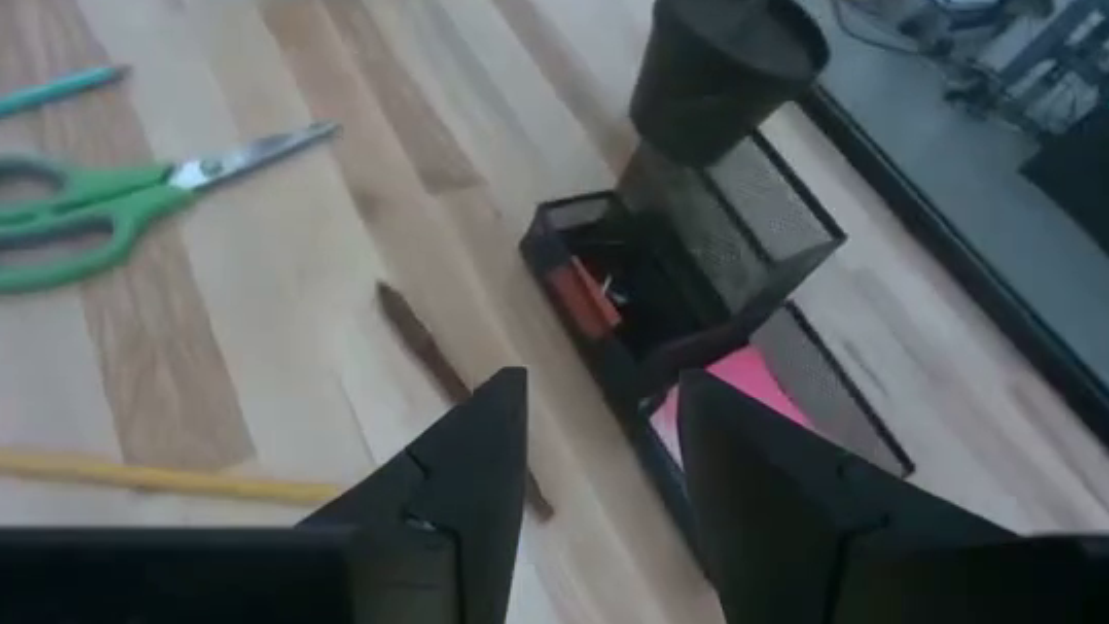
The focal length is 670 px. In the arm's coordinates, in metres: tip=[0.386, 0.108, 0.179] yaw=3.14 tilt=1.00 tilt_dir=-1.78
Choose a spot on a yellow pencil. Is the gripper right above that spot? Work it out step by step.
Yellow pencil: at (42, 466)
Where the gripper would land: (414, 597)
Error right in the picture ≈ -0.146 m
Error up in the picture ≈ 0.037 m
Picture right, in the arm's axes = (cos(yaw), sin(yaw)) = (cos(3.14), sin(3.14)) = (-1.000, 0.002)
Picture up, in the arm's axes = (-sin(yaw), cos(yaw)) = (-0.002, -1.000)
Move = error right × picture right + error up × picture up = -0.146 × (-1.000, 0.002) + 0.037 × (-0.002, -1.000) = (0.146, -0.037) m
New position = tip + move = (0.386, 0.108) + (0.146, -0.037) = (0.532, 0.071) m
Length of the move = √(0.146² + (-0.037)²) = 0.151 m
Lined up (within 0.02 m)? 0.151 ≥ 0.02, so no
